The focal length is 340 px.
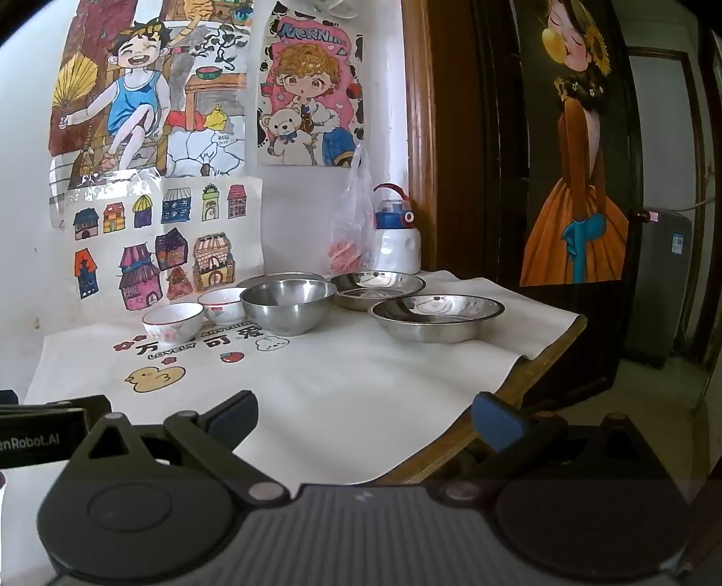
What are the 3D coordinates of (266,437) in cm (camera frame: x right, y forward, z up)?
(-7.5, 23.5, -9.5)

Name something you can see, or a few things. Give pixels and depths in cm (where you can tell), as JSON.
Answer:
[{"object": "white-and-blue bottle", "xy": [397, 235], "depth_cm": 66.9}, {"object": "white printed cloth", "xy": [343, 388], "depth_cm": 30.3}, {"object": "deep steel bowl", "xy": [288, 305]}, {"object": "plastic bag", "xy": [354, 230], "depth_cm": 64.5}, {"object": "flat steel plate", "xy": [275, 277]}]

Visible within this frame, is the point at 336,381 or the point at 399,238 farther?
the point at 399,238

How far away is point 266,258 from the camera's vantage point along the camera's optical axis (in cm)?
64.4

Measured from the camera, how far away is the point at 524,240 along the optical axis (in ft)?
2.940

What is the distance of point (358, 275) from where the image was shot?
1.943 ft

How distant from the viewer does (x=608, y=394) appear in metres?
1.268

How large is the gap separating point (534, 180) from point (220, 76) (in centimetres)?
86.1

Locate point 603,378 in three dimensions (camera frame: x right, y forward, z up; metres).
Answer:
(1.113, 1.255, -0.306)

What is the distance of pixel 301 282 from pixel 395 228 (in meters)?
0.278

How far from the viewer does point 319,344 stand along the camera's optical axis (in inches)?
15.53

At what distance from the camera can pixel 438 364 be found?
337 mm

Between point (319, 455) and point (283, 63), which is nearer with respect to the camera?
point (319, 455)

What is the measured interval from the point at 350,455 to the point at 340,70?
2.523ft

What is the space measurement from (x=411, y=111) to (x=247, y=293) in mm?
574

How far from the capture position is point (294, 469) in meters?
0.203

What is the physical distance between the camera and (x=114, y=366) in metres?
0.324

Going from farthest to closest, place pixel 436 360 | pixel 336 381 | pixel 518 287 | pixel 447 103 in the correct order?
pixel 518 287
pixel 447 103
pixel 436 360
pixel 336 381
